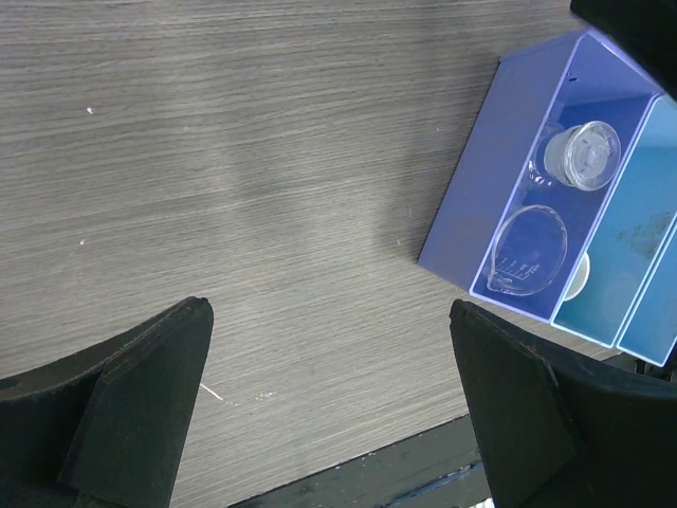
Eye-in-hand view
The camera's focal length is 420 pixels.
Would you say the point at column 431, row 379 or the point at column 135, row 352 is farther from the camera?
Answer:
The point at column 431, row 379.
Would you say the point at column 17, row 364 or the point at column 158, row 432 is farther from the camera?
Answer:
The point at column 17, row 364.
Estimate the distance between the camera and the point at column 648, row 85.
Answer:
25.5 centimeters.
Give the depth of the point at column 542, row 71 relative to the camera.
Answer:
25.1 centimeters.
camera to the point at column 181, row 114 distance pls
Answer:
23.8 centimeters.
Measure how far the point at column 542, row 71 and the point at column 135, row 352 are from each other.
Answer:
26.8 centimeters.
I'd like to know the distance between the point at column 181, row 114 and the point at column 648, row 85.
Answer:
28.4 centimeters.
